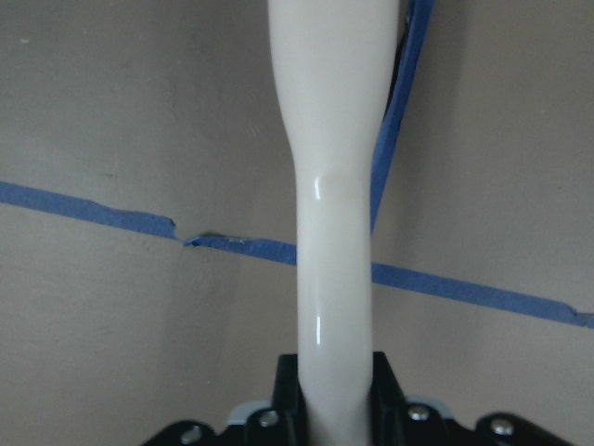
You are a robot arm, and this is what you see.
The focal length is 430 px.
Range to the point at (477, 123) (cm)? 17.9 centimetres
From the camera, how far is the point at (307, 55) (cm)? 12.8 centimetres
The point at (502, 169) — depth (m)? 0.185 metres
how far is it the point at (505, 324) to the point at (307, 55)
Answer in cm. 15.6 centimetres
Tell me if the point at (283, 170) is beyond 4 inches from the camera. yes
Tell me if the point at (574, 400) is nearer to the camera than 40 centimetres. yes
